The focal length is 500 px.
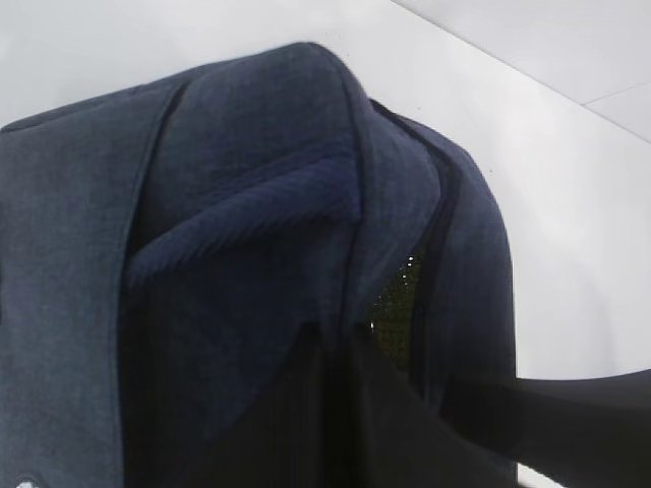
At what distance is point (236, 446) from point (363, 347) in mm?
38

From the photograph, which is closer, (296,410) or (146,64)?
(296,410)

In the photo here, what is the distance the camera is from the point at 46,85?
0.280 metres

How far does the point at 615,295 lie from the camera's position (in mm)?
613

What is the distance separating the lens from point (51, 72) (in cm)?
28.2

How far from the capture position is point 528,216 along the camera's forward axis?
535mm

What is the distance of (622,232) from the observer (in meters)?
0.645

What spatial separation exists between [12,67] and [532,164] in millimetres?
487

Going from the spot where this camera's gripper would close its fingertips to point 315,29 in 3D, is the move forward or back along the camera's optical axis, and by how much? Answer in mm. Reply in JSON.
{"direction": "forward", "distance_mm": 283}

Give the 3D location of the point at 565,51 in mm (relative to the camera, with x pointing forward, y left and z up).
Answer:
(523, -249, 183)

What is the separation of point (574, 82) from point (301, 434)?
61.7cm

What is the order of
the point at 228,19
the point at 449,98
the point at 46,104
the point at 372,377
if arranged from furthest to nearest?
the point at 449,98, the point at 228,19, the point at 46,104, the point at 372,377

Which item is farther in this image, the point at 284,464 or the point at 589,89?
the point at 589,89

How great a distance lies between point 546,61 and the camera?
1.781 ft

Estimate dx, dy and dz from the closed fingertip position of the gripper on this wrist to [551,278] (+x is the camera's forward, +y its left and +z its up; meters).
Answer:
(0.421, -0.242, -0.022)

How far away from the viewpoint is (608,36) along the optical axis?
1.626 feet

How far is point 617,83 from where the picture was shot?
578 mm

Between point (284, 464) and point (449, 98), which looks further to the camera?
point (449, 98)

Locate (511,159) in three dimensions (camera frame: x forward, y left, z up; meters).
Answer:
(0.533, -0.197, 0.073)

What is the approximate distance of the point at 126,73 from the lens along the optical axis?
30.8 cm

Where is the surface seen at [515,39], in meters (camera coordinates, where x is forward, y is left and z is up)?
(0.508, -0.191, 0.190)

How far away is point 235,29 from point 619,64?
0.423m

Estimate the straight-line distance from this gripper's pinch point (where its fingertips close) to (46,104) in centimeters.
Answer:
24.3

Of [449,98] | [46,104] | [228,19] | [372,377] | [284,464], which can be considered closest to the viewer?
[284,464]

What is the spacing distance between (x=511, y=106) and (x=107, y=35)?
0.413 meters

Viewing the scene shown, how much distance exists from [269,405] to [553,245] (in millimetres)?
538

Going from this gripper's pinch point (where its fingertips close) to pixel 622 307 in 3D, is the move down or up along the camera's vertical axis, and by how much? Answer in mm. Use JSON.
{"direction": "down", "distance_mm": 66}
